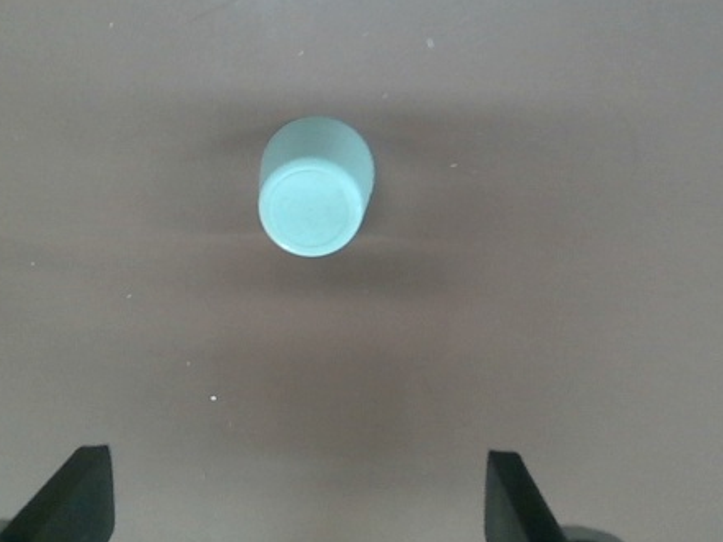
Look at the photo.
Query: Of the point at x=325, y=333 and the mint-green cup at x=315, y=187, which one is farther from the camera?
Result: The point at x=325, y=333 lies farther out.
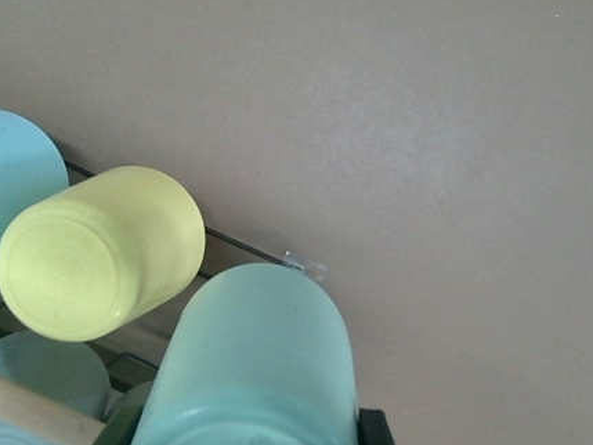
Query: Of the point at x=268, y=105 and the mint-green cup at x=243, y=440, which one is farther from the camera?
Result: The point at x=268, y=105 lies farther out.
